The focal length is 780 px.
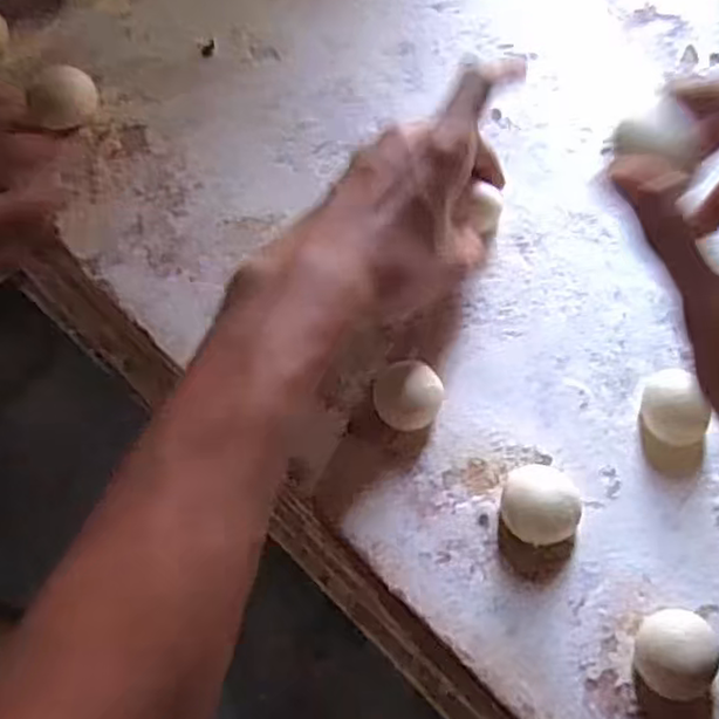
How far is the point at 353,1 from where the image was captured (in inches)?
19.83

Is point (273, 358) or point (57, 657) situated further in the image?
point (273, 358)

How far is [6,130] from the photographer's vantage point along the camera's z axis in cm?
44.7

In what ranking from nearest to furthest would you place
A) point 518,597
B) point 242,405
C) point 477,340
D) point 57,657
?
1. point 57,657
2. point 242,405
3. point 518,597
4. point 477,340

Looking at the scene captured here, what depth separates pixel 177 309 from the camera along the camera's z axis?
0.41 meters

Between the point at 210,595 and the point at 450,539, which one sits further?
the point at 450,539

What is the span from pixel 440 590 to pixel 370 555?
0.114 ft

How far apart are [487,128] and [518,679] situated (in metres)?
0.30

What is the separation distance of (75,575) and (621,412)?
24.5 centimetres

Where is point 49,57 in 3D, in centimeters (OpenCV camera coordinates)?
(-18.5, -18.3, 49.9)

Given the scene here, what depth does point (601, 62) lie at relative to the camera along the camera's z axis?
1.543 ft

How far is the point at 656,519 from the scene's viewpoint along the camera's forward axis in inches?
13.50

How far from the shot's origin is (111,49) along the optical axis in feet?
1.65

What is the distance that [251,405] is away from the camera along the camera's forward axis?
0.926 ft

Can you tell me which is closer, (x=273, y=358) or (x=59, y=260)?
(x=273, y=358)

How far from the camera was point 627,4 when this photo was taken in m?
0.49

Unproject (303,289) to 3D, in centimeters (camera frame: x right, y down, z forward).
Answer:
(-2.1, -2.7, 31.0)

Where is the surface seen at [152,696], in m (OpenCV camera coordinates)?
(-0.061, 0.102, 0.244)

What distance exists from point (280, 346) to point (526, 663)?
16.8 cm

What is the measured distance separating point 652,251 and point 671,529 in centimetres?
16.6

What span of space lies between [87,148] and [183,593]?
302mm

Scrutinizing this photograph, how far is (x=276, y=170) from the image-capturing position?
0.45 metres

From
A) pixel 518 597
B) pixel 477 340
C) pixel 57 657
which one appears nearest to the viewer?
pixel 57 657
